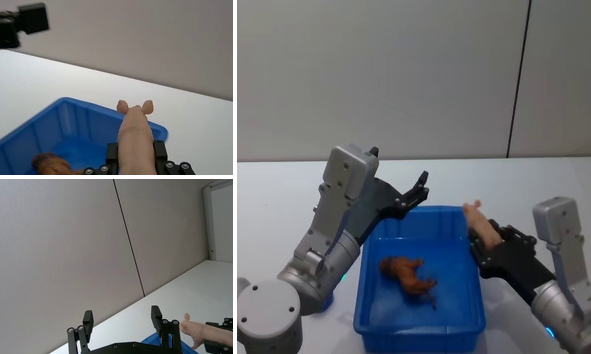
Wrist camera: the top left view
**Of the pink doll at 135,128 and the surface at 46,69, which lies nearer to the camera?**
That's the pink doll at 135,128.

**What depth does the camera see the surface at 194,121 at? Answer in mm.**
The surface at 194,121 sits about 398 mm away.

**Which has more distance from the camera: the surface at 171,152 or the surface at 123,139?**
It's the surface at 171,152.

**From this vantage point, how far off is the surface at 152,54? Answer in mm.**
About 501 mm.

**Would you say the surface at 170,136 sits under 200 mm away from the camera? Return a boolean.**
false

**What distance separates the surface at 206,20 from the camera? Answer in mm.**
Estimated at 416 mm.

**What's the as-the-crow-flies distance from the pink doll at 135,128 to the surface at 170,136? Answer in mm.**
I get 229 mm.

